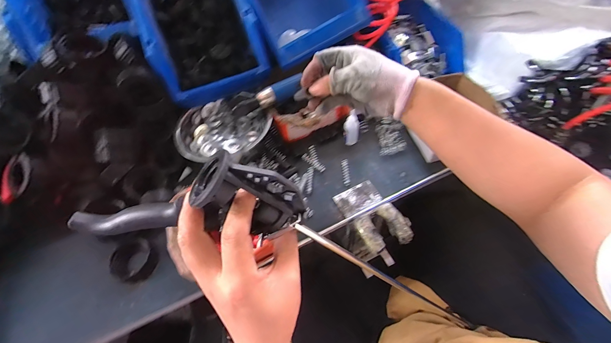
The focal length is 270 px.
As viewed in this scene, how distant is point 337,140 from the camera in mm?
575

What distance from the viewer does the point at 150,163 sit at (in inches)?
20.67

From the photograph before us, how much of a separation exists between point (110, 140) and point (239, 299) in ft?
1.371

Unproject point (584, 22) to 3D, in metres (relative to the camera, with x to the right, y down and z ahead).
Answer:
(0.450, -0.241, 0.440)

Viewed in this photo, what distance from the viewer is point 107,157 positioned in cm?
46.2

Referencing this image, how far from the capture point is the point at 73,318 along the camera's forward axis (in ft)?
1.387

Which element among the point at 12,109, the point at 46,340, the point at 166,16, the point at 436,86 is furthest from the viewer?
the point at 166,16

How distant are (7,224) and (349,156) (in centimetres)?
60.2

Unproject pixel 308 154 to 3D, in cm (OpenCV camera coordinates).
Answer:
(0.6, -3.4, 54.9)

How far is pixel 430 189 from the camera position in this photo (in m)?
0.553

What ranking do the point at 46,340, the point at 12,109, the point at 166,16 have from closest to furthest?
1. the point at 46,340
2. the point at 12,109
3. the point at 166,16

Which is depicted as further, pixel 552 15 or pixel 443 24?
pixel 443 24

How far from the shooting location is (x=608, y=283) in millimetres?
230

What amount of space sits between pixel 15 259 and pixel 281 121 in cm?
50.6

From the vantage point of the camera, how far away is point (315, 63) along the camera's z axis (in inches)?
13.42

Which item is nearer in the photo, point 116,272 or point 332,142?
point 116,272

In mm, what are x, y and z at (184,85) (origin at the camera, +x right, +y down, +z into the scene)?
(-239, -169, 536)

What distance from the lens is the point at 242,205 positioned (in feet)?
0.671

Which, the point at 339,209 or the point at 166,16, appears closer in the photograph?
the point at 339,209

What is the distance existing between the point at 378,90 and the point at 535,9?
0.409m

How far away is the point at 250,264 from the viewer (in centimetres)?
19.9

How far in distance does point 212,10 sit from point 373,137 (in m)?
0.444

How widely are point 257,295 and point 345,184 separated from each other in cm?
33.6
